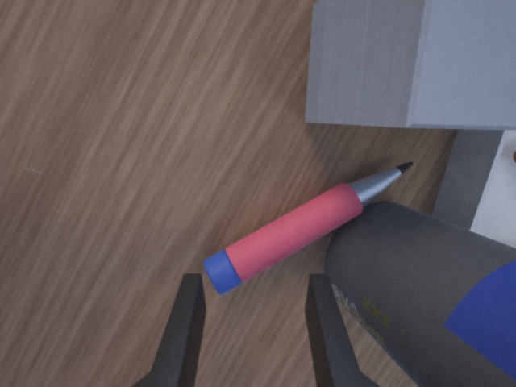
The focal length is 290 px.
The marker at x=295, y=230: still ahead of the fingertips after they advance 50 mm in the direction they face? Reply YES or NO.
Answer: NO
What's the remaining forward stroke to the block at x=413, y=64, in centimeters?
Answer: Looks like 0.6 cm.
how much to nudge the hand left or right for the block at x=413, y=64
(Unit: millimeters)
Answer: Best guess: 42 mm to the right.
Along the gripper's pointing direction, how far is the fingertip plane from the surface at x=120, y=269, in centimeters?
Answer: Approximately 1.4 cm.
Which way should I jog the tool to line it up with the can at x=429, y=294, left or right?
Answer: It's right for the can at x=429, y=294.
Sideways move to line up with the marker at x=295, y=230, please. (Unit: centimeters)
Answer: Maybe 1.8 cm to the right.
